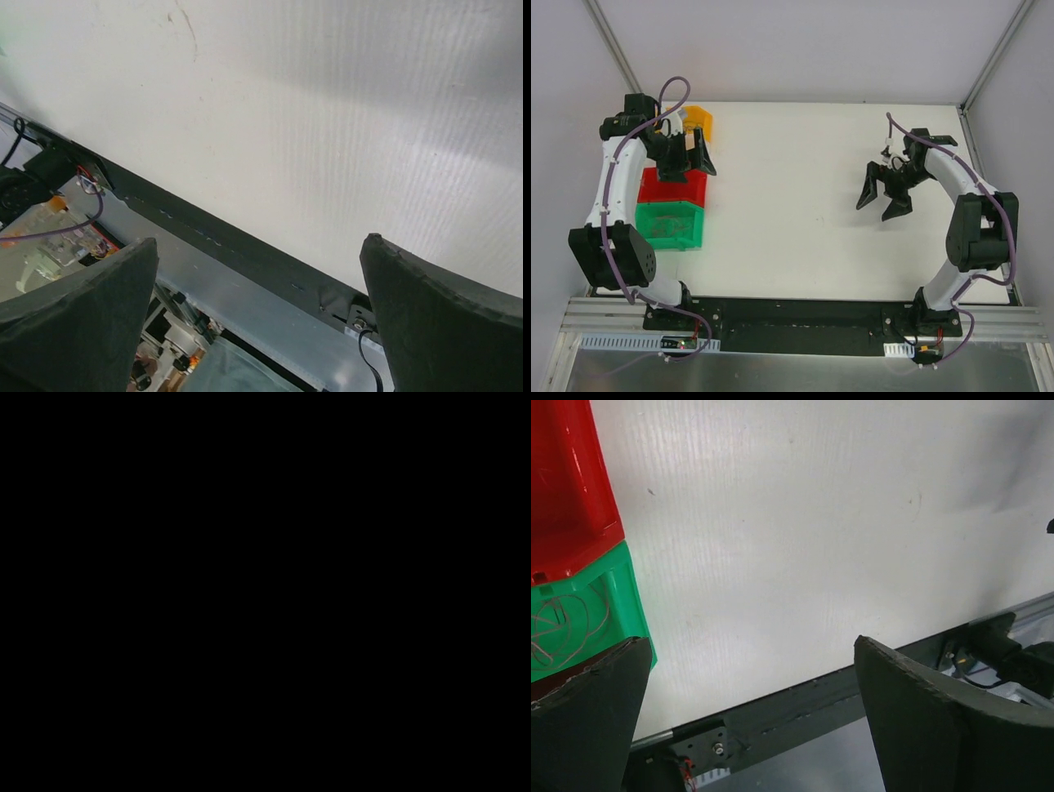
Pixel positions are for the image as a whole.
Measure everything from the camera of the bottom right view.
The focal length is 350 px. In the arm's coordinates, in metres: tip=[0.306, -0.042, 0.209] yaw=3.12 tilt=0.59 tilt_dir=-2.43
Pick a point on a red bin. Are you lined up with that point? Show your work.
Red bin: pixel (595, 481)
Spot straight below the gripper: (651, 527)
Gap right in the image ≈ -0.041 m
Gap up in the image ≈ 0.048 m
Image right, in the arm's axes = (cos(yaw), sin(yaw)) = (cos(3.12), sin(3.12)) = (-1.000, 0.022)
Image up, in the arm's axes = (-sin(yaw), cos(yaw)) = (-0.022, -1.000)
Move = gap right · image right + gap up · image up = -0.041 · (-1.000, 0.022) + 0.048 · (-0.022, -1.000) = (0.040, -0.049) m
New position = tip + move = (0.306, -0.042) + (0.040, -0.049) = (0.346, -0.091) m
Length of the move = √(0.040² + (-0.049)²) = 0.063 m
Lined up (within 0.02 m)? 0.063 ≥ 0.02, so no
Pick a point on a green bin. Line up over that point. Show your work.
Green bin: pixel (617, 584)
Spot straight below the gripper: (651, 527)
Gap right in the image ≈ -0.039 m
Gap up in the image ≈ -0.028 m
Image right, in the arm's axes = (cos(yaw), sin(yaw)) = (cos(3.12), sin(3.12)) = (-1.000, 0.022)
Image up, in the arm's axes = (-sin(yaw), cos(yaw)) = (-0.022, -1.000)
Move = gap right · image right + gap up · image up = -0.039 · (-1.000, 0.022) + (-0.028) · (-0.022, -1.000) = (0.040, 0.027) m
New position = tip + move = (0.306, -0.042) + (0.040, 0.027) = (0.346, -0.015) m
Length of the move = √(0.040² + 0.027²) = 0.048 m
Lined up already (within 0.02 m)? 0.048 ≥ 0.02, so no
